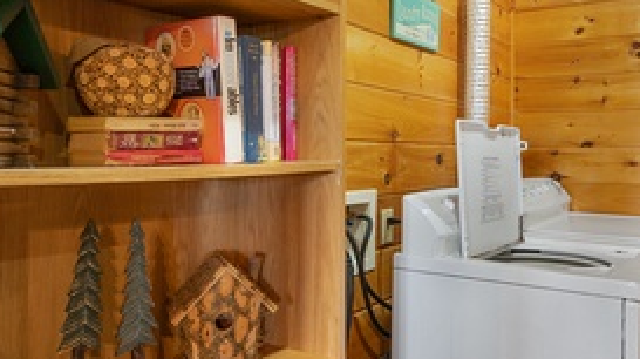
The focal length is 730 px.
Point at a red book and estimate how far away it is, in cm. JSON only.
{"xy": [207, 80], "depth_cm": 99.2}
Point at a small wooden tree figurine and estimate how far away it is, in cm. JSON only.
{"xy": [80, 329], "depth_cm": 94.0}
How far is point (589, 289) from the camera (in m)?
1.24
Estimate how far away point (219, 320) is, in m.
1.08
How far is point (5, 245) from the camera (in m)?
0.93
